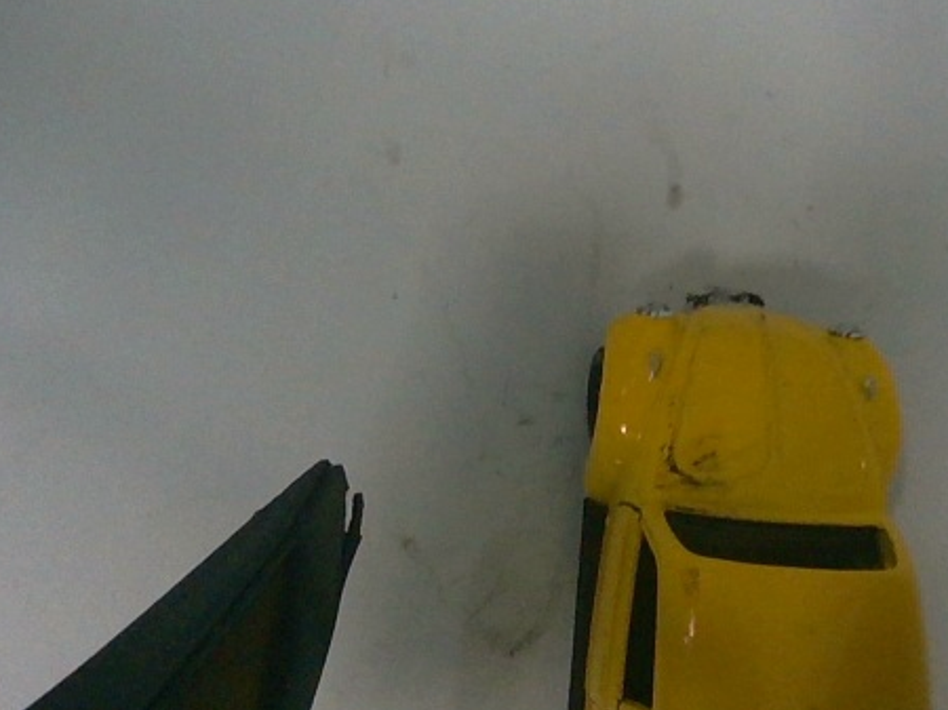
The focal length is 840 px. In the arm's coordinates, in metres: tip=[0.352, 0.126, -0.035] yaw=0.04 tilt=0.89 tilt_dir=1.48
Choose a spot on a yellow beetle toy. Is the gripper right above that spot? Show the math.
Yellow beetle toy: pixel (753, 565)
Going straight down, the gripper lands at: (647, 469)
Offset right in the picture ≈ 0.010 m
Offset up in the picture ≈ -0.010 m
Picture right, in the arm's axes = (cos(yaw), sin(yaw)) = (cos(0.04), sin(0.04)) = (0.999, 0.040)
Picture up, in the arm's axes = (-sin(yaw), cos(yaw)) = (-0.040, 0.999)
Move = offset right · picture right + offset up · picture up = 0.010 · (0.999, 0.040) + (-0.010) · (-0.040, 0.999) = (0.010, -0.010) m
Target = tip + move = (0.352, 0.126) + (0.010, -0.010) = (0.362, 0.116) m
Length of the move = √(0.010² + (-0.010)²) = 0.014 m
Lined up (within 0.02 m)? 0.014 < 0.02, so yes
